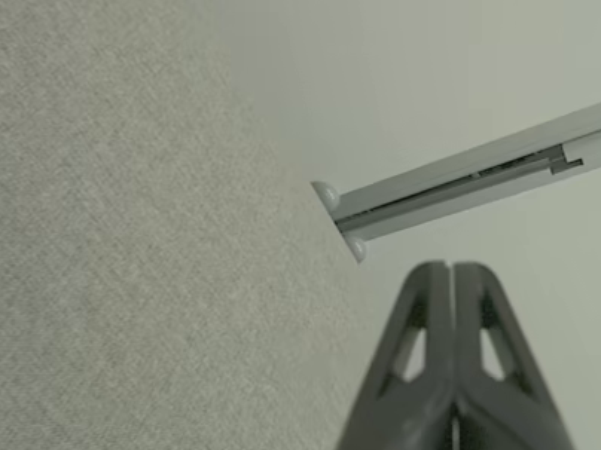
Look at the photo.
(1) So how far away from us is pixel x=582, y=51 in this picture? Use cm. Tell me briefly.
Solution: Somewhere near 67.8 cm.
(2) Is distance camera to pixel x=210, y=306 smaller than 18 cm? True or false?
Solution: False
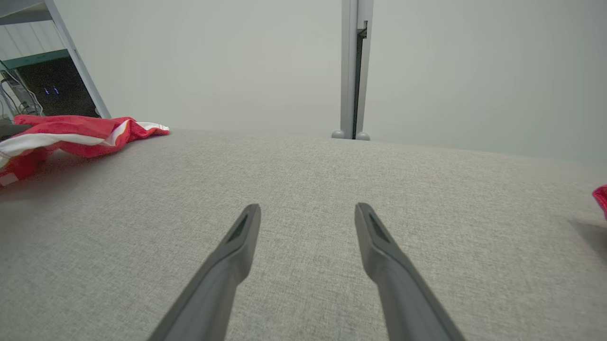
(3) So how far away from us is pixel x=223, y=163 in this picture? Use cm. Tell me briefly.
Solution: Somewhere near 30.2 cm.
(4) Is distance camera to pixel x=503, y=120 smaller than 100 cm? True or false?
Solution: True
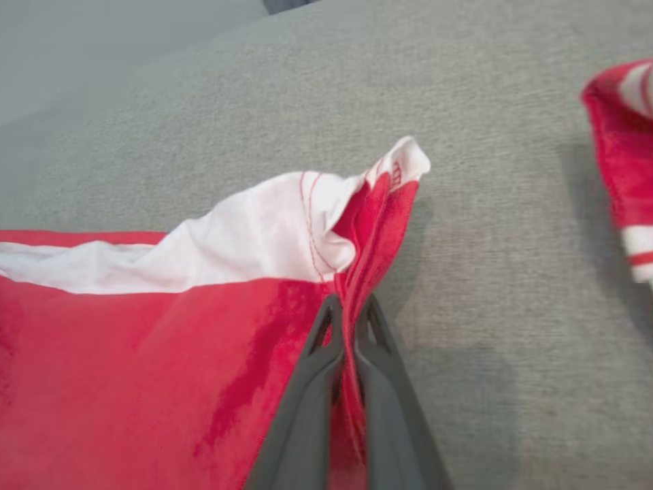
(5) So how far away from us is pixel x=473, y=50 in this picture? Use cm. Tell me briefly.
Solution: Somewhere near 16.9 cm.
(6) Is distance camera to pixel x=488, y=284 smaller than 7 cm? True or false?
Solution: False
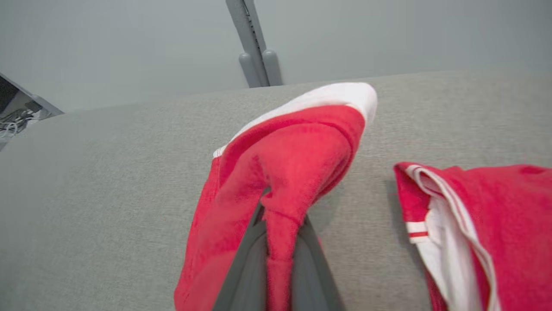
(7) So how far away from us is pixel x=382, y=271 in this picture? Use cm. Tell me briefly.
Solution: Somewhere near 17.4 cm.
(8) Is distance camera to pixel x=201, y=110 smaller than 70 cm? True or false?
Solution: True
